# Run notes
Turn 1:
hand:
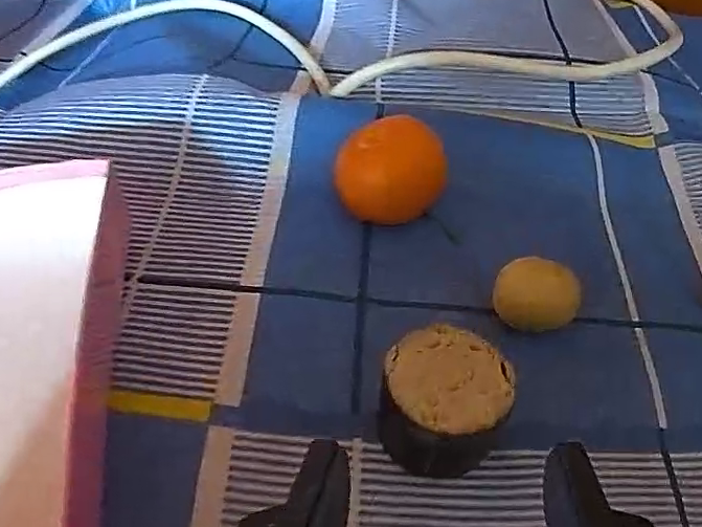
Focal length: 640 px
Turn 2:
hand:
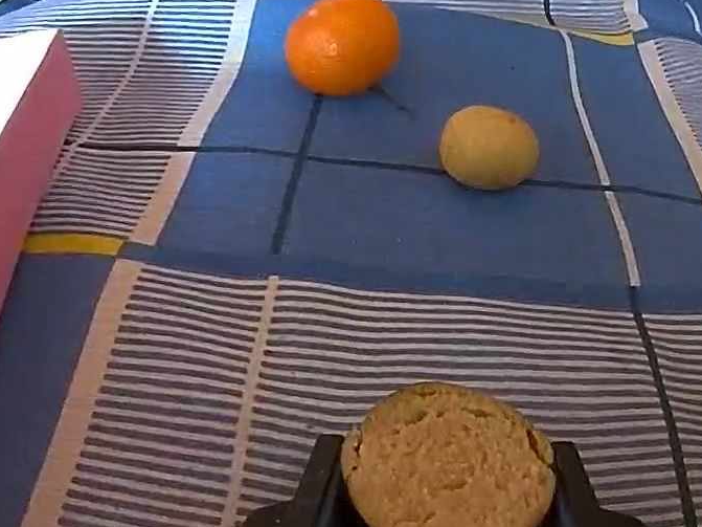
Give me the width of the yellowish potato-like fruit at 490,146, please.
30 millimeters

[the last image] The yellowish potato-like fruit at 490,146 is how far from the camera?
181 millimeters

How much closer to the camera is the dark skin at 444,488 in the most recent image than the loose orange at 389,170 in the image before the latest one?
121 millimeters

